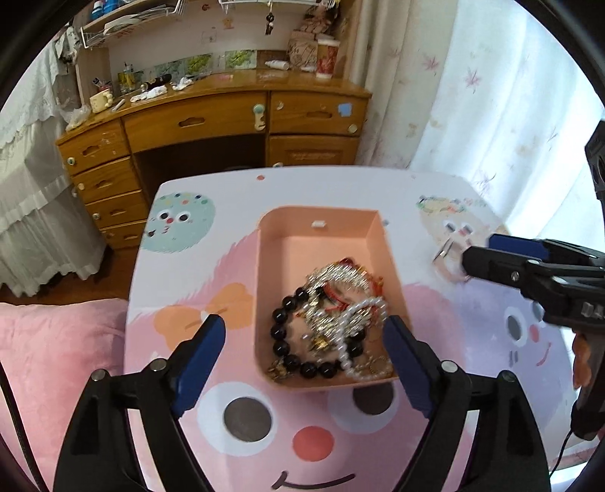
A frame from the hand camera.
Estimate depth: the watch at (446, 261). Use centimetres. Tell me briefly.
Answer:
It's about 27.7cm away.
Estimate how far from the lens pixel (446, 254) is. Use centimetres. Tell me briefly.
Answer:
Roughly 28.5cm from the viewpoint.
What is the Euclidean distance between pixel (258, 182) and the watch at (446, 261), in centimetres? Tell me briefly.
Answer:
Just about 29.8cm.
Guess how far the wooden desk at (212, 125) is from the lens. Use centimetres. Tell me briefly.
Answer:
It's roughly 61.2cm from the lens.
